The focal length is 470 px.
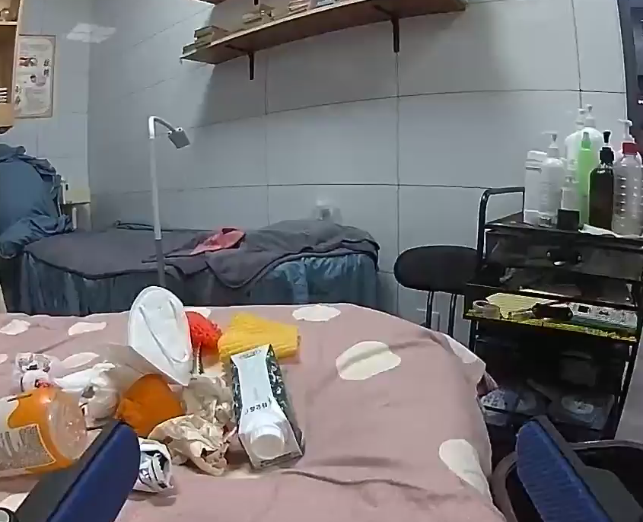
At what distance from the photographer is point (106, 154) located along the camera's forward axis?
270.7cm

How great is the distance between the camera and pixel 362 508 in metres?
0.247

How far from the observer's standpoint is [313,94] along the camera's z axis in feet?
5.439

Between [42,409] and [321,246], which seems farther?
[321,246]

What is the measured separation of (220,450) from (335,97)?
145.3 cm

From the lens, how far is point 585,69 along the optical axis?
107.2cm

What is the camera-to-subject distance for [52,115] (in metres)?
2.632

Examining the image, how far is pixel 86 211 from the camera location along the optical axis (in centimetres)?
286.4

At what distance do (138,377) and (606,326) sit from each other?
2.229 feet

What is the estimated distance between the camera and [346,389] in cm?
44.1

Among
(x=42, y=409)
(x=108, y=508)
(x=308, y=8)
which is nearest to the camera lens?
(x=108, y=508)

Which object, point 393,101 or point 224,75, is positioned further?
point 224,75

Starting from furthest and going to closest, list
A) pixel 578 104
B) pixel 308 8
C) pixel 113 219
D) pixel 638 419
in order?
pixel 113 219, pixel 638 419, pixel 308 8, pixel 578 104

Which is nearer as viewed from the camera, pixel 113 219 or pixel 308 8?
pixel 308 8

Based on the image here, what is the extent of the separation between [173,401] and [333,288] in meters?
0.866

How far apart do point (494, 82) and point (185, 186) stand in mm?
1516

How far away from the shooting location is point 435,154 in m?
1.405

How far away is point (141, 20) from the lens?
2.326 metres

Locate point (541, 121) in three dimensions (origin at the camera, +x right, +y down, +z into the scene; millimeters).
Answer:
(616, -403, 1182)

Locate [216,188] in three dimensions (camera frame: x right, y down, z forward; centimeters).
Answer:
(-46.8, -32.8, 205.1)

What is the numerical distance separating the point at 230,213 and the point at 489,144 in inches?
45.22

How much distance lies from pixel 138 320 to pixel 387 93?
4.254 ft

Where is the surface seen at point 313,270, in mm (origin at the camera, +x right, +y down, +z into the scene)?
(-19, 24, 1183)
